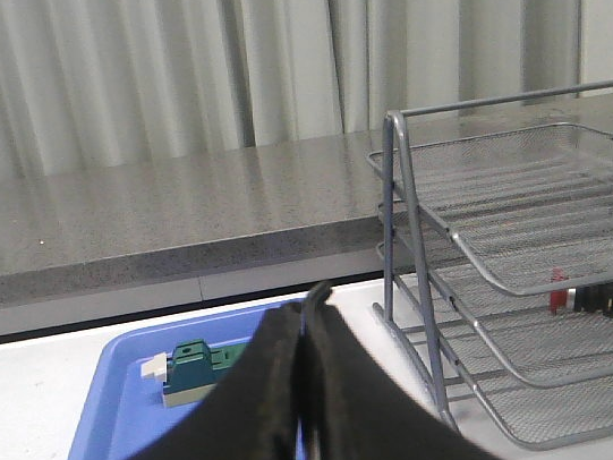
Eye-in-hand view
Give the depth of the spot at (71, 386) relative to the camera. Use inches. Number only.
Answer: 24.5
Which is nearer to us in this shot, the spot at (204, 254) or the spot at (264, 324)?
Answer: spot at (264, 324)
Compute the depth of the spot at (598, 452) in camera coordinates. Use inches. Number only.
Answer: 17.7
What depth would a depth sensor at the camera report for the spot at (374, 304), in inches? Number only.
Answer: 27.6
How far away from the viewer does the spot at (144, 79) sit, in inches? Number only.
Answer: 48.1
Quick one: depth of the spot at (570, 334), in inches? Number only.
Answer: 22.5
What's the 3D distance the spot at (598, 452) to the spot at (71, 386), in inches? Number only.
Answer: 20.4
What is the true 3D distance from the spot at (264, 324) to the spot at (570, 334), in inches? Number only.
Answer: 21.4
